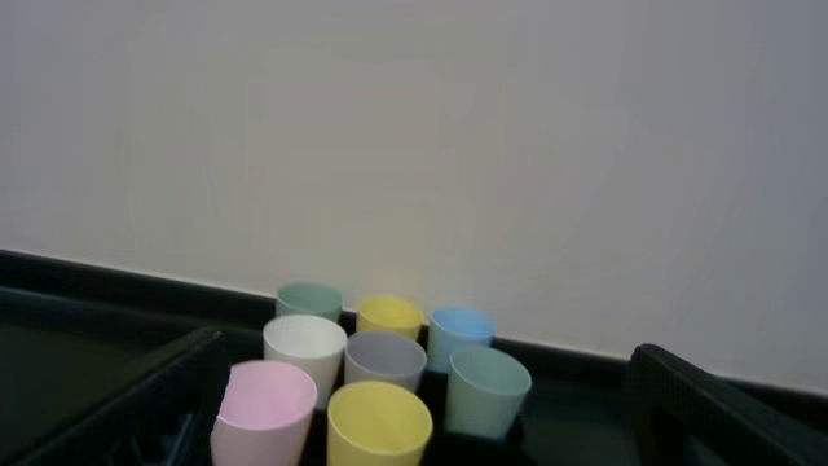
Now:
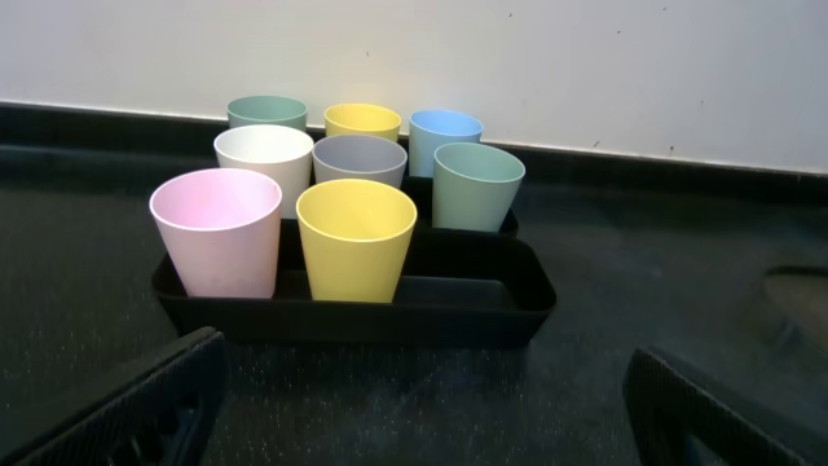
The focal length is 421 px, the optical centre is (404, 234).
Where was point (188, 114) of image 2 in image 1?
[238, 289]
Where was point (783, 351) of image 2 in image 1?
out of view
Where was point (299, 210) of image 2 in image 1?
[330, 413]
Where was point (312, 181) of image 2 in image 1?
[341, 374]
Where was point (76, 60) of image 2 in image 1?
[161, 239]
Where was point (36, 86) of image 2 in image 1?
[122, 255]
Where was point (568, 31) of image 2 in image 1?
[569, 252]
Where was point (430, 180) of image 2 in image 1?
[444, 378]
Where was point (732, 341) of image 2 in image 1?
out of view
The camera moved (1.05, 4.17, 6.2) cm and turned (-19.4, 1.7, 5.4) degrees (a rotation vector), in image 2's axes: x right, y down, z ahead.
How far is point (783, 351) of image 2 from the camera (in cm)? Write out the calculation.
In image 1: out of view, so can't triangulate
Estimated depth ≈ 32.5 cm
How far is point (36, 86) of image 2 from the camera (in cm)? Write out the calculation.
In image 1: (122, 255)
Lens distortion: small
Without the rotation = (122, 255) rotated by (19.4, -1.7, -5.4) degrees = (91, 137)
Disparity in x = 91 − 36 = 55 px
Pixels from centre = 91 − 404 = -313 px
Depth = (focal length × move right − pixels from centre × move ahead) / disparity = (421 × 1.05 − (-313) × 6.2) / 55 = (442.05 − (-1940.6)) / 55 = 2382.65 / 55 = 43.3 cm
